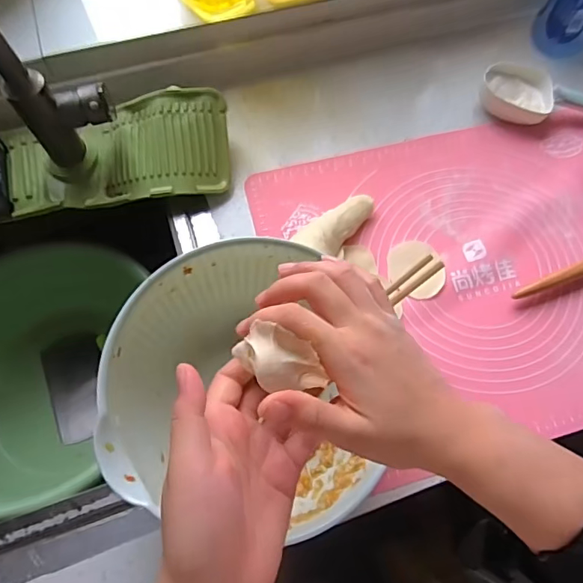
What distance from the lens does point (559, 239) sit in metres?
0.589

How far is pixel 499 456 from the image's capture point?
0.274 m

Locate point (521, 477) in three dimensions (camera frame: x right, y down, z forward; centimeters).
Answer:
(13.2, 10.6, 27.2)

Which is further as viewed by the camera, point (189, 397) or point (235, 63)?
point (235, 63)

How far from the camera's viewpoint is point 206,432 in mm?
268

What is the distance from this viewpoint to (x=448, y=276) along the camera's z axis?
22.44 inches

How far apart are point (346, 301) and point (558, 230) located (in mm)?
432

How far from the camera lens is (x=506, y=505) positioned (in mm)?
277

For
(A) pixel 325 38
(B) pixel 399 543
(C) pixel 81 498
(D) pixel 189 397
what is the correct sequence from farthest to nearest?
(B) pixel 399 543 → (A) pixel 325 38 → (C) pixel 81 498 → (D) pixel 189 397

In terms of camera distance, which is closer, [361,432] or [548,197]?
[361,432]

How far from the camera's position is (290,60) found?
0.686 m

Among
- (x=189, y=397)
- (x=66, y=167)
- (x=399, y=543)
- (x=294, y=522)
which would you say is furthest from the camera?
(x=399, y=543)

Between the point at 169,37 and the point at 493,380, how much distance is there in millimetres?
561

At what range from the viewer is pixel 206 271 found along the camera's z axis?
0.477m

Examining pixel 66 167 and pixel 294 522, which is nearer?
pixel 294 522

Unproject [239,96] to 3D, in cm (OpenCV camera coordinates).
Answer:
(-6.9, -27.2, 68.1)

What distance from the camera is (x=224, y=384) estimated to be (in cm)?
31.1

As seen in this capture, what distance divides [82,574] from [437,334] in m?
0.423

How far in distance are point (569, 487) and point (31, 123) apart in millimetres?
588

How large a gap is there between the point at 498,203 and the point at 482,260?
0.087 m

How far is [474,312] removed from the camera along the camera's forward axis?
1.826ft

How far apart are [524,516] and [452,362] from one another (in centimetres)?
27.2

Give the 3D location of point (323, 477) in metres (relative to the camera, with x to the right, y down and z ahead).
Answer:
(0.032, 0.172, 0.459)
